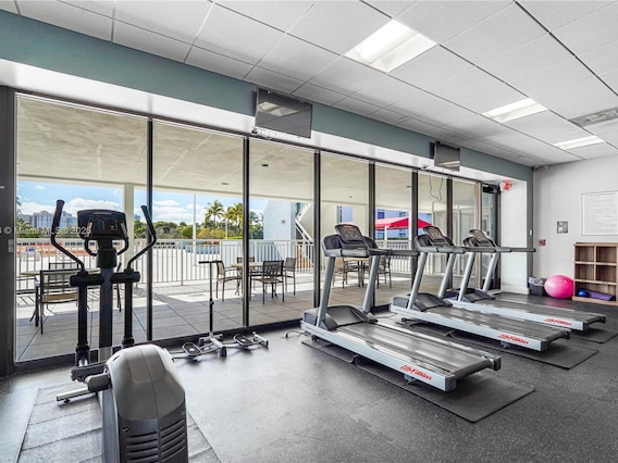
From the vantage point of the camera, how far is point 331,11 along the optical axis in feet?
8.35

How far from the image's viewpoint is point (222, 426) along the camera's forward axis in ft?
7.22

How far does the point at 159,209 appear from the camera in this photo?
391cm

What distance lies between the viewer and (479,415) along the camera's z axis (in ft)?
7.78

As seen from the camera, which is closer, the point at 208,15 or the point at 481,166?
the point at 208,15

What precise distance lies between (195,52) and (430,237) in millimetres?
3829

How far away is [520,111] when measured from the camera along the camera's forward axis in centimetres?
472

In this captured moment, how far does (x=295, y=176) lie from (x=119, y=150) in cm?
372

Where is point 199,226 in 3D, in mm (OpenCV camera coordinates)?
(-2693, -122, 8078)

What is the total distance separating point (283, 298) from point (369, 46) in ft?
14.8

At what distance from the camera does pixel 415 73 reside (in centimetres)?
354

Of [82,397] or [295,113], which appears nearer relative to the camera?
[82,397]

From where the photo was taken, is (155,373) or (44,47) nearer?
(155,373)

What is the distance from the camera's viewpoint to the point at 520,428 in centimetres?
224

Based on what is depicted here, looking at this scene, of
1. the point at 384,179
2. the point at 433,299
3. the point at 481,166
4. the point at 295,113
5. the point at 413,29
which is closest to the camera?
the point at 413,29

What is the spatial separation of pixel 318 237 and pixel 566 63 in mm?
3459

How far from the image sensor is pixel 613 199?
6.74 meters

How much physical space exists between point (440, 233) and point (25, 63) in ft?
16.7

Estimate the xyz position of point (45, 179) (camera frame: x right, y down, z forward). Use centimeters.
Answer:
(-655, -128, 806)

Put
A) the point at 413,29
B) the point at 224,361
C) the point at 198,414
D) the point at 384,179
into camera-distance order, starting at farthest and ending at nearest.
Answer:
the point at 384,179 → the point at 224,361 → the point at 413,29 → the point at 198,414

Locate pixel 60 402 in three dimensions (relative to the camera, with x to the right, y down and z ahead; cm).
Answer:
(-188, 129, 246)

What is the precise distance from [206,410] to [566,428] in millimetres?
2461

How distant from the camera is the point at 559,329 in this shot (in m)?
4.02
